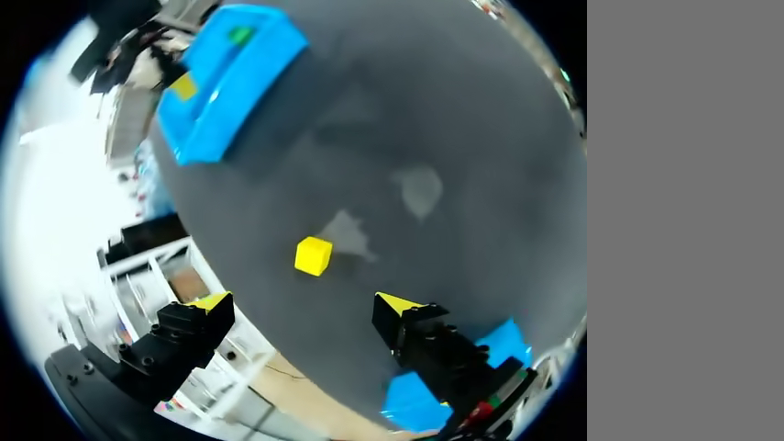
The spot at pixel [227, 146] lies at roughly 0.262 meters from the camera.
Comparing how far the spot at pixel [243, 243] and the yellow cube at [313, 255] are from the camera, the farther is the spot at pixel [243, 243].
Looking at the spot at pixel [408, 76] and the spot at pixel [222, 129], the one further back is the spot at pixel [222, 129].
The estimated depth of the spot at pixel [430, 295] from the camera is 0.177 meters.
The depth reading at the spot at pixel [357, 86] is 0.164 meters.
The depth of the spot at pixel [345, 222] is 0.208 meters.
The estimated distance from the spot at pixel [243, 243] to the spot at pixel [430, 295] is 0.267 meters.
